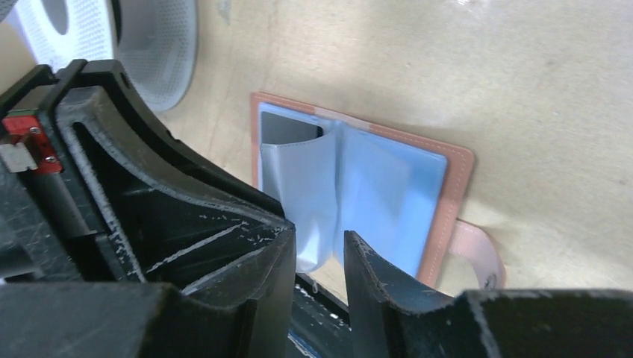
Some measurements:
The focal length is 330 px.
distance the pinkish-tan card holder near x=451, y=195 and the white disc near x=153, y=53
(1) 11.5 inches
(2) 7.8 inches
(1)
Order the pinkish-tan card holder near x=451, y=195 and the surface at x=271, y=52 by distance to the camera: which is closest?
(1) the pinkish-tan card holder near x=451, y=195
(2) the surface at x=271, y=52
(1)
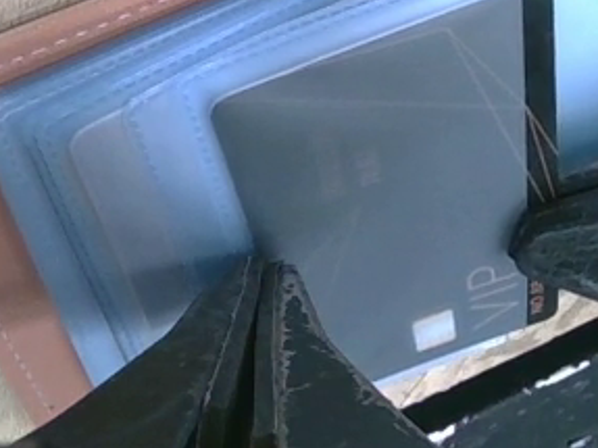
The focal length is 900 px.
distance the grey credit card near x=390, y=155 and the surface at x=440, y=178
0.5 inches
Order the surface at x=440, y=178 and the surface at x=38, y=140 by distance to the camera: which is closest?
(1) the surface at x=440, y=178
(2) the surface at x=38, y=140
(2)
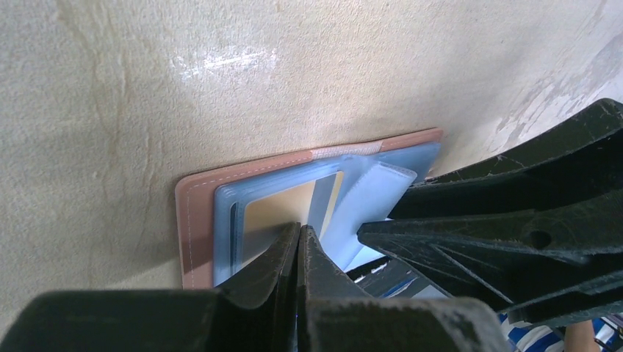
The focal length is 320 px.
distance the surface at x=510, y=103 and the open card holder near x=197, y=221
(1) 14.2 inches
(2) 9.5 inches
(2)
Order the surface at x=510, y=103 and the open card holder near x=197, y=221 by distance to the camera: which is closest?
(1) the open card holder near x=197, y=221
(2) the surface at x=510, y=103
(1)
